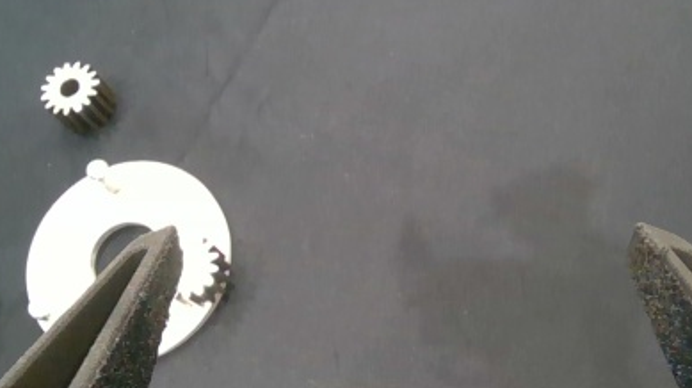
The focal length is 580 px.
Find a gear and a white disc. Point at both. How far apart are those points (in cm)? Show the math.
Gear: pixel (77, 98), depth ≈ 40.4 cm
White disc: pixel (143, 194), depth ≈ 39.3 cm
Difference in the image plane ≈ 8.6 cm
Depth difference = 40.4 − 39.3 = 1.1 cm
Straight-line distance = √(difference in the image plane² + depth difference²) = √(8.6² + 1.1²) = 8.7 cm
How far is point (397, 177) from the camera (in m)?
0.385
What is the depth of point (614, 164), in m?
0.372
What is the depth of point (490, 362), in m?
0.346
